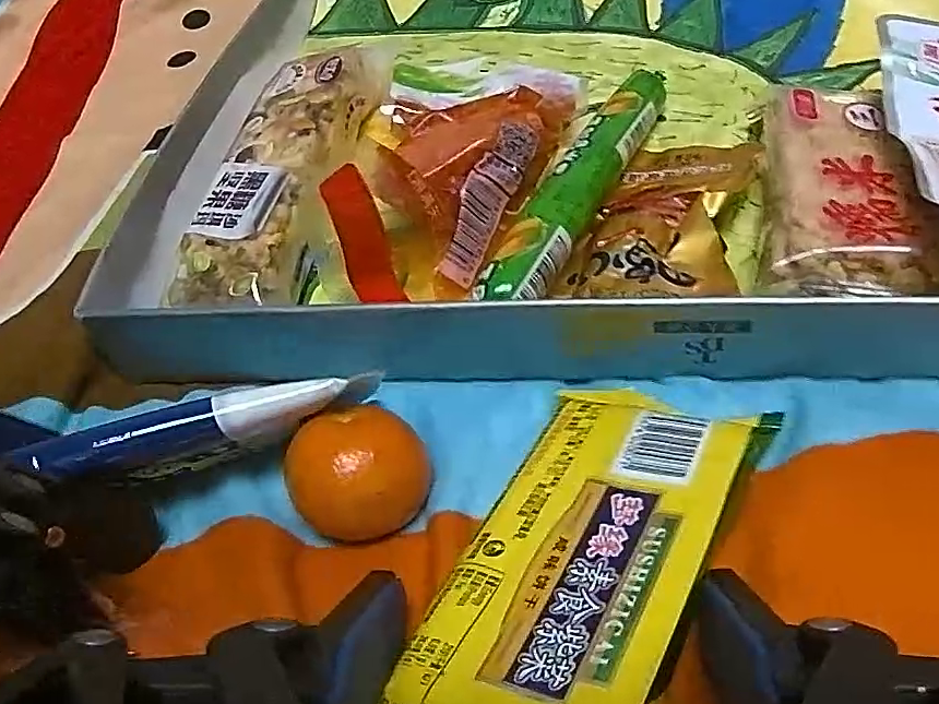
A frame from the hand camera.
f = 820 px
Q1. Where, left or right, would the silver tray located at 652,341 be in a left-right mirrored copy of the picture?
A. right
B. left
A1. B. left

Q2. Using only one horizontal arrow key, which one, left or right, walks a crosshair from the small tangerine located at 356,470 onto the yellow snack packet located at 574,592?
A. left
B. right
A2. B. right

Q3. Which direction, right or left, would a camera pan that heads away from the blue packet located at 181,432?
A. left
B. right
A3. B. right

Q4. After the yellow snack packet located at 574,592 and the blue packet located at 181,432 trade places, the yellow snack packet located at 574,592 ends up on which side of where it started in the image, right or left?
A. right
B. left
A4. B. left

